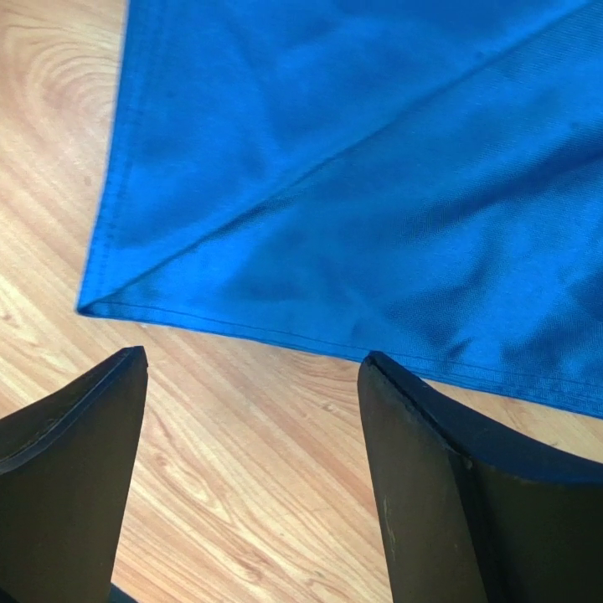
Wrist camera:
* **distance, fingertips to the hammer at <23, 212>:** No hammer visible.
